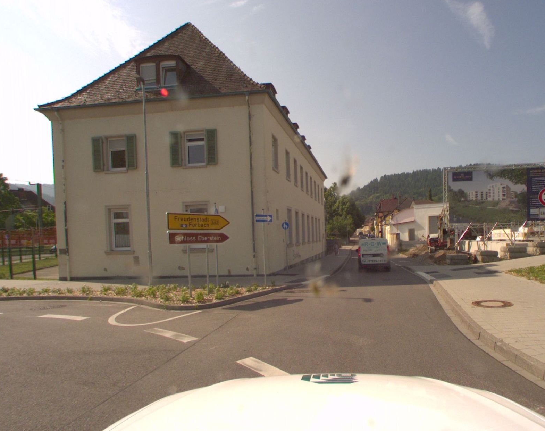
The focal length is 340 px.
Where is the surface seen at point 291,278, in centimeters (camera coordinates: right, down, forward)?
(91, 283, 1521)

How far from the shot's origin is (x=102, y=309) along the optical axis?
939cm

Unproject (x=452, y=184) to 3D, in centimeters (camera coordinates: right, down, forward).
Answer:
(1069, -181, 1877)

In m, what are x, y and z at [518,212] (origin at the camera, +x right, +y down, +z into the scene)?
(14.12, -0.24, 17.48)

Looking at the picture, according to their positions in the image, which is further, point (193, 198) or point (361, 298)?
point (193, 198)

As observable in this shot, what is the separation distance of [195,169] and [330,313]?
1222 cm

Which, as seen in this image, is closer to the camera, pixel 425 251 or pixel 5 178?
pixel 425 251

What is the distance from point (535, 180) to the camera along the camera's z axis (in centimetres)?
1733

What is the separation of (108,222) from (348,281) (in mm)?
12656

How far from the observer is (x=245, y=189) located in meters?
16.7

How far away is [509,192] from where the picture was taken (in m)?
17.7

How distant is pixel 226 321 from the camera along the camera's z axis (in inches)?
278

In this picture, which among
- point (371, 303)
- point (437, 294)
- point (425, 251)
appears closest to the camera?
point (371, 303)

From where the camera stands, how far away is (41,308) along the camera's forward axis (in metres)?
10.0

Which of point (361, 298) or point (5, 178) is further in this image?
point (5, 178)

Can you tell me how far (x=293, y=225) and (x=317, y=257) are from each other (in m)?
11.2

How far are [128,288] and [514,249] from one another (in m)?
19.2

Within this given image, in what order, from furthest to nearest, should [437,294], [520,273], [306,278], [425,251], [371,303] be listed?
[425,251] → [306,278] → [520,273] → [437,294] → [371,303]

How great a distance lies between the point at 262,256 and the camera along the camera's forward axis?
16.4m

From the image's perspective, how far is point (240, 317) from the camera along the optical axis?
731cm

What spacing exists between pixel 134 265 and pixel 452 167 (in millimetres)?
18234

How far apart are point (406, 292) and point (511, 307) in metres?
3.48

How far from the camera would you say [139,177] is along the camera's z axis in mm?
18206
